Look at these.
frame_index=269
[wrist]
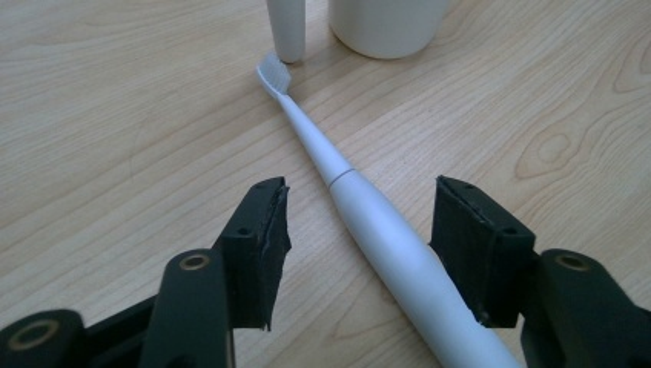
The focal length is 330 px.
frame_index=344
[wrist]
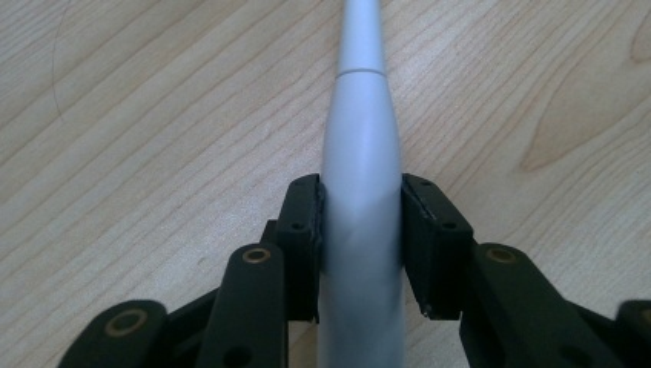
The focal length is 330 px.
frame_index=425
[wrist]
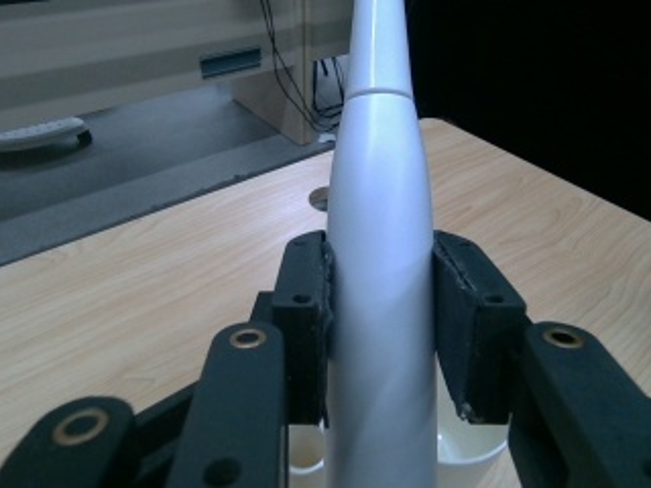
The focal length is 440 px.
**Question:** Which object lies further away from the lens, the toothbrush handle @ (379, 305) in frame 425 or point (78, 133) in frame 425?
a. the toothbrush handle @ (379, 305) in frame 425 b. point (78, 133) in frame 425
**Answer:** b.

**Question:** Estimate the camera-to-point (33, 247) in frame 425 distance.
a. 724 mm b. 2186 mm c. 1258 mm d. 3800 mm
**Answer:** c.

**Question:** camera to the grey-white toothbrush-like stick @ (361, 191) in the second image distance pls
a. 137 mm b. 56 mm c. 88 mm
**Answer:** c.

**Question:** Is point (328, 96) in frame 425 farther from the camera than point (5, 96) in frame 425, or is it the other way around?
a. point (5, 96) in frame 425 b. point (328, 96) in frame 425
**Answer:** b.

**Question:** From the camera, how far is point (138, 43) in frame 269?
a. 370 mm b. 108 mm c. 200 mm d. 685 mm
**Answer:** c.

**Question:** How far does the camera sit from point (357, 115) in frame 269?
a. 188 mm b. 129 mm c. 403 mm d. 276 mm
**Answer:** a.

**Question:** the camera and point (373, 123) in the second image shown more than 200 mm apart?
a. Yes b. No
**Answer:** b.

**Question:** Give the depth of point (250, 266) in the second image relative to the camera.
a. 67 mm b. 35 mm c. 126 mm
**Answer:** a.

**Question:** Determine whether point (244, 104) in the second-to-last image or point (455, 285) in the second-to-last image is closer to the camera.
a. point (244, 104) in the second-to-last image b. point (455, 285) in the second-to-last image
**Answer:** b.

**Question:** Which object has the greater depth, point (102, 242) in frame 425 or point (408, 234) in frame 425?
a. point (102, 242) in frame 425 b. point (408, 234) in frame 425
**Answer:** a.

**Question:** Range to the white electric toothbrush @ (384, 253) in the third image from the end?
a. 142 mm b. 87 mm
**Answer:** a.

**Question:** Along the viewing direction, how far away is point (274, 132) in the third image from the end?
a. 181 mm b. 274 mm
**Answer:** a.

